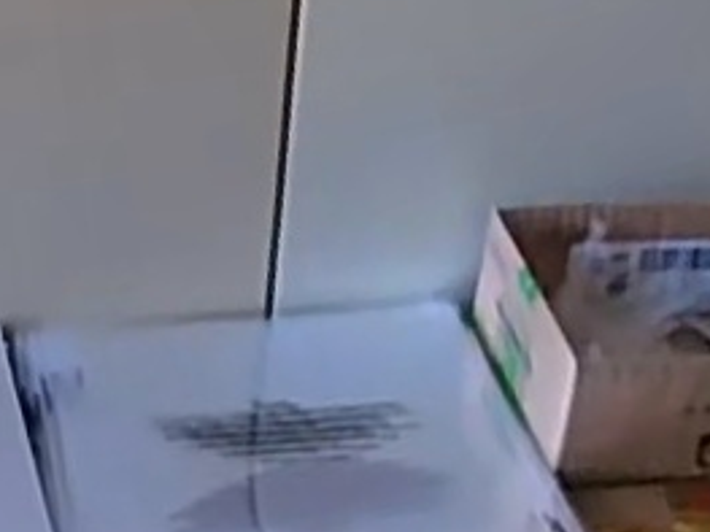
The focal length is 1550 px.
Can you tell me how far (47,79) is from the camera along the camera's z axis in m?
0.711

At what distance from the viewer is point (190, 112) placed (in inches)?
29.07

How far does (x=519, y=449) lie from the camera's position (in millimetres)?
706

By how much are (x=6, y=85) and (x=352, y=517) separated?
0.250m

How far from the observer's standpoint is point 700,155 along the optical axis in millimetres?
870

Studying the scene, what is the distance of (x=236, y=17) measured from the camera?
73.0cm

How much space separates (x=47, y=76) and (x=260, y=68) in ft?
0.333

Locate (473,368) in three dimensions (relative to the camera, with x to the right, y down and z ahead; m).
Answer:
(0.058, 0.050, 0.763)

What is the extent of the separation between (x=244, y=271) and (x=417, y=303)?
0.096 meters

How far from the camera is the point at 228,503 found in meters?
0.662

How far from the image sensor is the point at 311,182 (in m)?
0.777

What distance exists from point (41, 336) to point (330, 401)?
142 millimetres

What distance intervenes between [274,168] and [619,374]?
0.196 meters

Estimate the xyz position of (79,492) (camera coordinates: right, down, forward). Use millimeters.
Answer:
(-116, 95, 651)

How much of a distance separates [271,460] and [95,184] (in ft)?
0.523

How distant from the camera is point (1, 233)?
726 mm

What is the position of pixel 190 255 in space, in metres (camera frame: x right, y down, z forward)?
(-0.081, -0.005, 0.763)

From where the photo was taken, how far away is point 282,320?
79.0 cm
